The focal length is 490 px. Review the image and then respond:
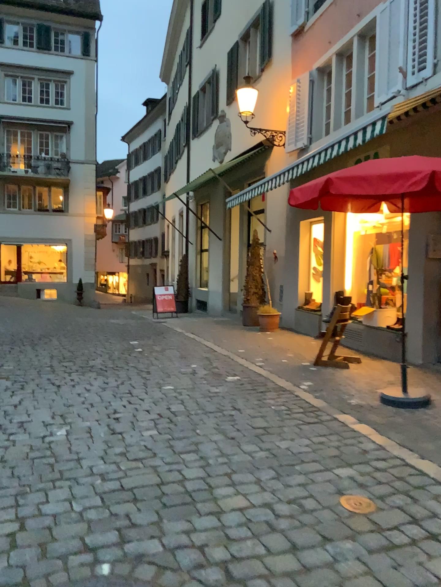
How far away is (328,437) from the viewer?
3.56 m

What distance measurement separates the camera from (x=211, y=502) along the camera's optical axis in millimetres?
2533

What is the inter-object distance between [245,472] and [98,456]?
94 cm

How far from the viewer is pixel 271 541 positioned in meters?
2.21

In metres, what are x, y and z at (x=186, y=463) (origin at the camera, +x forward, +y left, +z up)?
(3.02, 0.21, -1.10)

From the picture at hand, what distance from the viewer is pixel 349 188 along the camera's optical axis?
149 inches

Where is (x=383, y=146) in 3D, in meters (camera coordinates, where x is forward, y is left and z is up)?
(4.25, -1.43, 1.23)

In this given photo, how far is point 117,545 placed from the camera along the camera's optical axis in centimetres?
211

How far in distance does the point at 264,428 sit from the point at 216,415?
1.62 feet

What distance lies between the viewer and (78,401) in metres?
4.33

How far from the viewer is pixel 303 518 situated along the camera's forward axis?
2422 millimetres

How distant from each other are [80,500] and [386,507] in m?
1.60

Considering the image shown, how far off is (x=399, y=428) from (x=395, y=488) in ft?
3.34

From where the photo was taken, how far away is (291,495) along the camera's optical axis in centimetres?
265

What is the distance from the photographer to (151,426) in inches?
146

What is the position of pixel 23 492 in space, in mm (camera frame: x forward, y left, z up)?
(2568, 1037, -1088)
